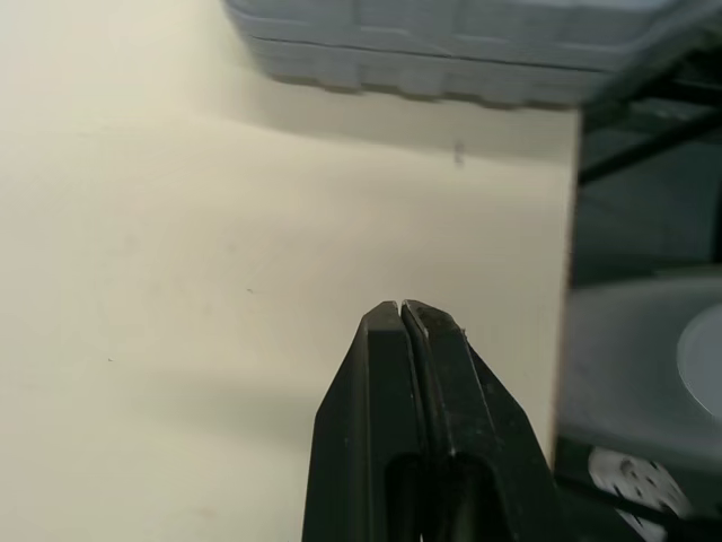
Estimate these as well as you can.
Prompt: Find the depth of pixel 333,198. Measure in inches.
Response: 5.1 in

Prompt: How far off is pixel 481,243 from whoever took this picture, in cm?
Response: 12.7 cm

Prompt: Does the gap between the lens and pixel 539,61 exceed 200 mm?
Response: No

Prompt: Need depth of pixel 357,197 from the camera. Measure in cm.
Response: 13.1 cm

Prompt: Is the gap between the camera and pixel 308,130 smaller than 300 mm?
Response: Yes

